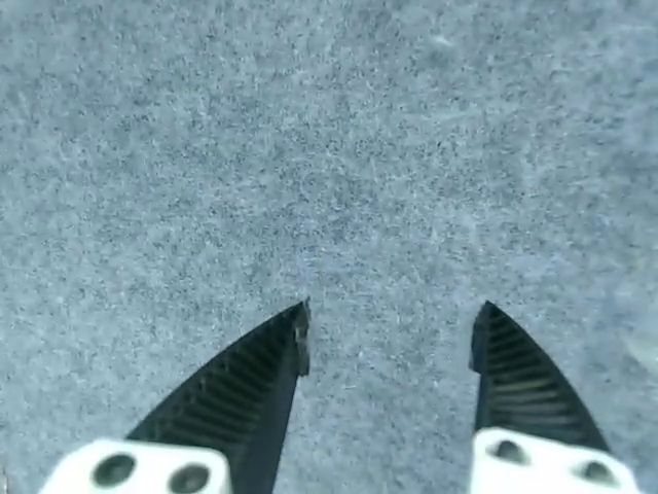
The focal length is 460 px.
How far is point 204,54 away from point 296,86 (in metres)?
0.037

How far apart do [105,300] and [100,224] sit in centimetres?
3.4

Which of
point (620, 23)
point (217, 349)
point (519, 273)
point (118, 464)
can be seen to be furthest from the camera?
point (217, 349)

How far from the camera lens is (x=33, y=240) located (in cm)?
20.9

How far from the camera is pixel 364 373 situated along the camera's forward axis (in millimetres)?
179

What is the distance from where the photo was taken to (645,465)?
0.515ft

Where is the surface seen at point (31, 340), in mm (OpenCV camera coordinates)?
(-143, 45, 224)

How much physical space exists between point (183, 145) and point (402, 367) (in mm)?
118

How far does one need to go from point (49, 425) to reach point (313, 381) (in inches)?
5.79

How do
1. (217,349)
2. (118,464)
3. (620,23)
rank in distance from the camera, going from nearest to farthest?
(118,464), (620,23), (217,349)

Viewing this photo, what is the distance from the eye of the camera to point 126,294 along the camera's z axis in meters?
0.201

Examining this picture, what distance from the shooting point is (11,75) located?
19.1 centimetres

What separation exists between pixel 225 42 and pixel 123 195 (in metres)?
0.074

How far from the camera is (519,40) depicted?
0.138 m

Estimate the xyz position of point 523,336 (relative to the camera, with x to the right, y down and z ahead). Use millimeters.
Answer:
(46, 21, 109)

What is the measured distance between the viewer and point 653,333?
0.481 ft

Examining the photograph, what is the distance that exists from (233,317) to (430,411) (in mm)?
85

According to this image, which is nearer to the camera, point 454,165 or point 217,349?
point 454,165

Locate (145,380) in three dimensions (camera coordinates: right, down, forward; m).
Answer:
(-0.082, 0.060, 0.209)

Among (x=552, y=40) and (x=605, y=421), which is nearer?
(x=552, y=40)

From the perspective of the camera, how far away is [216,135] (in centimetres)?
17.2

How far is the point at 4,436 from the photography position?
9.73 inches
